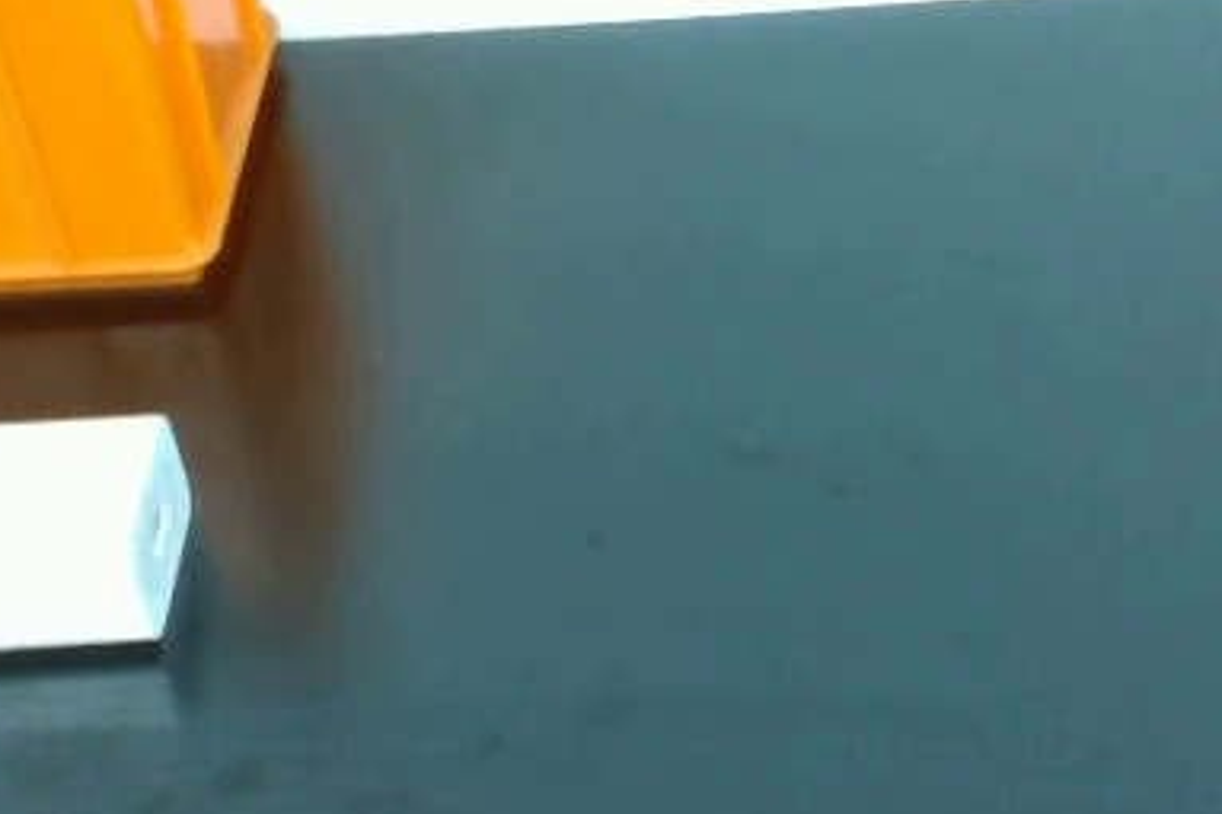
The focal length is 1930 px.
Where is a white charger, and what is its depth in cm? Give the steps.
Position in the image: (27, 541)
Endpoints: (20, 422), (34, 648)
Apparent span = sqrt((34 - 20)^2 + (648 - 422)^2) = 226 px
Physical span ≈ 5.0 cm
Distance = focal length * physical span / apparent span = 1930 * 5.0 / 226 = 42.7 cm
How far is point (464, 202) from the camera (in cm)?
54.9
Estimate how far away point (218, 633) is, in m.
0.419
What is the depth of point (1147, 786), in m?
0.376
